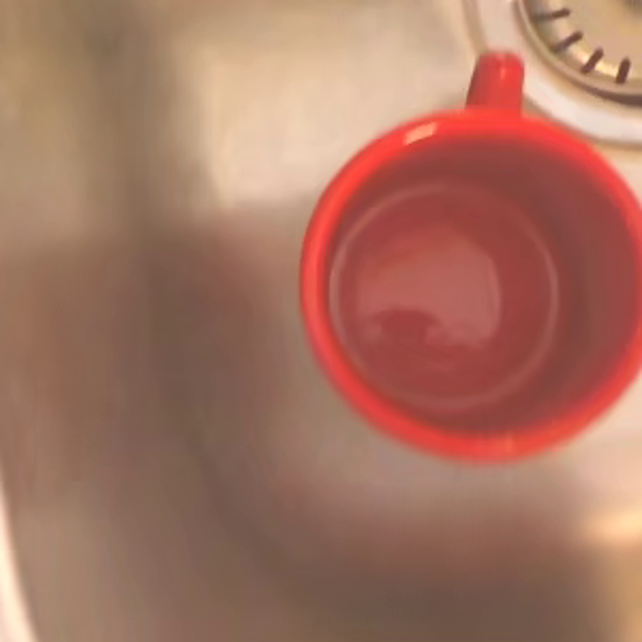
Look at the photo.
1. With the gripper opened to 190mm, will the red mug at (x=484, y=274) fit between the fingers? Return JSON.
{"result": true}
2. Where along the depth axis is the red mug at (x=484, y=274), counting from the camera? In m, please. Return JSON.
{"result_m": 0.422}
